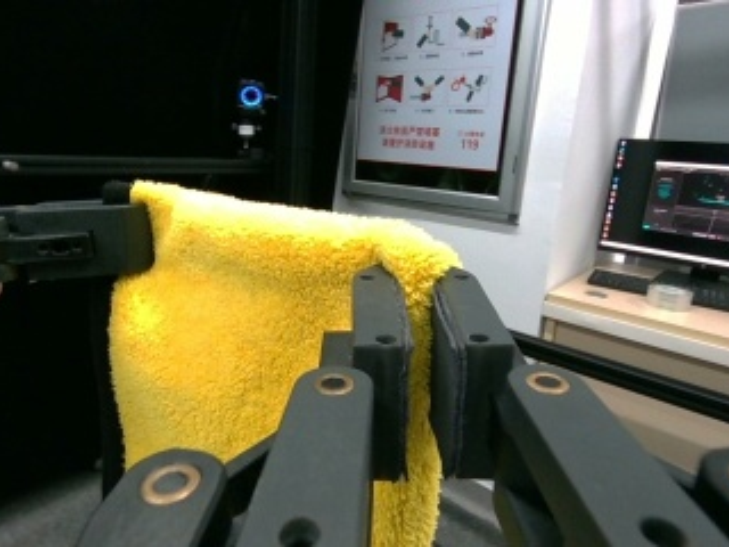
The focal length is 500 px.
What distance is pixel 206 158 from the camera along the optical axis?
4.628 ft

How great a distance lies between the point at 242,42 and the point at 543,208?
3.134 feet

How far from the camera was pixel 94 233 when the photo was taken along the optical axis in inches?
6.59

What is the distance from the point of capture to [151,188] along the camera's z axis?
0.18 m

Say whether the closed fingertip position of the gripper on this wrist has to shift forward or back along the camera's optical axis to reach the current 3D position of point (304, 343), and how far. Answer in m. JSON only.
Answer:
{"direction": "forward", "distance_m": 0.042}

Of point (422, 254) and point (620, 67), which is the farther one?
point (620, 67)

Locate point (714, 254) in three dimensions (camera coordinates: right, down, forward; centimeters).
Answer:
(101.2, -5.6, 142.0)

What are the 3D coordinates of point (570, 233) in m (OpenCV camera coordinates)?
(0.584, -0.113, 1.399)

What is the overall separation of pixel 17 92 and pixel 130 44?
281mm

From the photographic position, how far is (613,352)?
1.25m

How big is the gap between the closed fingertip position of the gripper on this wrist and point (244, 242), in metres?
0.07

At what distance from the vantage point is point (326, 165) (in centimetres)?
141.0

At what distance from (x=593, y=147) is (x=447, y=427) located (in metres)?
1.49

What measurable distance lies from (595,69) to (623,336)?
683mm

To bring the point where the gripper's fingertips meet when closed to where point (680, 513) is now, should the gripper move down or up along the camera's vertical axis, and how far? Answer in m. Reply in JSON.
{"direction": "down", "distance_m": 0.016}

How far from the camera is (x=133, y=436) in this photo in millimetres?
188

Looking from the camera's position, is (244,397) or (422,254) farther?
(244,397)

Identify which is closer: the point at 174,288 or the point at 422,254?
the point at 422,254

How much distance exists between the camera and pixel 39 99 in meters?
1.06

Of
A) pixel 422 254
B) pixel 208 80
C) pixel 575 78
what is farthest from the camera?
pixel 208 80

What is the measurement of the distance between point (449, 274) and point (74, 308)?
1.55 metres

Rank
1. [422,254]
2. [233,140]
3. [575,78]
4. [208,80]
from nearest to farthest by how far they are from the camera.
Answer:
[422,254] < [575,78] < [208,80] < [233,140]

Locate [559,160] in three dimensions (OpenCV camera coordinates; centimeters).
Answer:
(49.6, -28.7, 125.7)

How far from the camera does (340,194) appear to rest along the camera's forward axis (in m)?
1.74

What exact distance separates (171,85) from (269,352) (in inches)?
51.91

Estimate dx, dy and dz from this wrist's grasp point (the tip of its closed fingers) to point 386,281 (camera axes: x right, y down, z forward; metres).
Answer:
(-0.005, -0.005, -0.006)

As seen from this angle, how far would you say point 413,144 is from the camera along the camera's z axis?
1.50m
